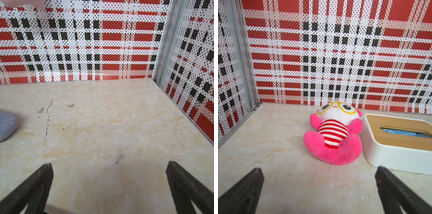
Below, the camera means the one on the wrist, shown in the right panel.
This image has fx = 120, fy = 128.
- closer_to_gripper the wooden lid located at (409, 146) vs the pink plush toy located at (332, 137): The pink plush toy.
